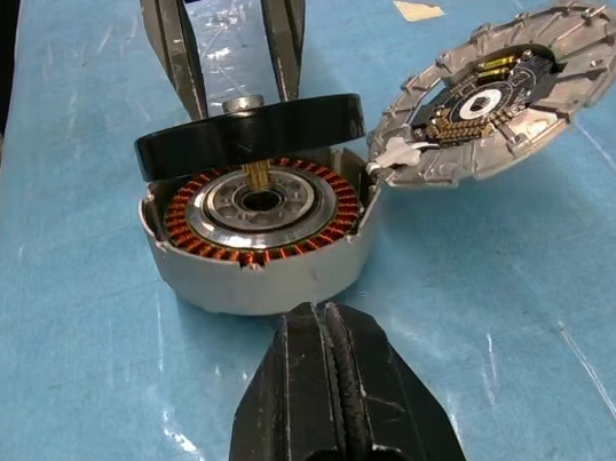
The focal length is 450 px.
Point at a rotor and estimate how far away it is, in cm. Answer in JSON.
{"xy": [249, 128], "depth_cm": 12.4}
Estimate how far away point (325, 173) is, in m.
0.18
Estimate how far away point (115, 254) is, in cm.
20.7
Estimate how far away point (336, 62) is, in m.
0.26
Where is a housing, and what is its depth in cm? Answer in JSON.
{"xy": [259, 233], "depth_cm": 15.8}
